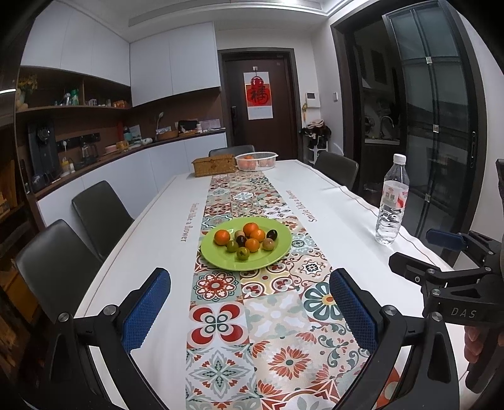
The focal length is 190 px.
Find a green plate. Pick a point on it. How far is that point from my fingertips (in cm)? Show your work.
Where the fingertips would meet: pixel (249, 264), depth ~ 13.1 cm
Green plate: pixel (217, 255), depth ~ 43.2 cm
Forward = object depth - fingertip depth = 43.2 - 13.1 = 30.1 cm
Right of the fingertips ~ -7.3 cm
Down from the fingertips ~ 6.0 cm
Distance = sqrt(forward**2 + right**2 + down**2) = sqrt(30.1**2 + (-7.3)**2 + 6.0**2) = 31.5 cm
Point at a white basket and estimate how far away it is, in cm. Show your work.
Pixel: (256, 161)
Opposite edges: (237, 163), (275, 159)
Span in the image = sqrt((275 - 237)**2 + (163 - 159)**2) = 38 px
Physical span ~ 23.3 cm
Distance from the camera = focal length * physical span / span in the image = 190 * 23.3 / 38 = 116.5 cm
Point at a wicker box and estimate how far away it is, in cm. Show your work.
Pixel: (219, 164)
Opposite edges: (194, 167), (235, 162)
Span in the image = sqrt((235 - 194)**2 + (167 - 162)**2) = 41 px
Physical span ~ 25.2 cm
Distance from the camera = focal length * physical span / span in the image = 190 * 25.2 / 41 = 116.8 cm
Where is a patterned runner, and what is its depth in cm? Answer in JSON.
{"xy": [270, 339], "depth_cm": 24.8}
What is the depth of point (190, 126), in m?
2.03
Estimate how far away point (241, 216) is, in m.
0.62
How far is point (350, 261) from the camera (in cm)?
37.6
